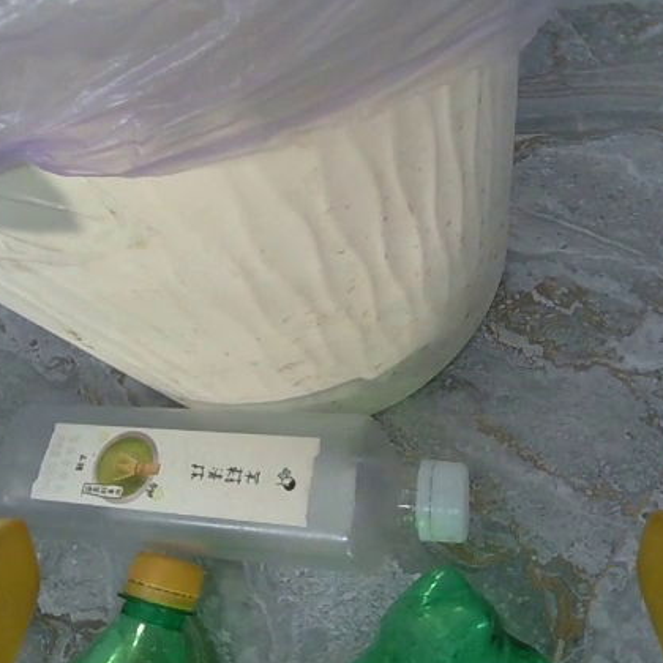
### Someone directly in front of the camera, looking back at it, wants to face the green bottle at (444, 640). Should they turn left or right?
Left.

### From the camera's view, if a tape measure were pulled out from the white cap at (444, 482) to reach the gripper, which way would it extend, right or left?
Left.

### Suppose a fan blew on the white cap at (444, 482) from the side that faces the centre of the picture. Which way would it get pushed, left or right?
Right.

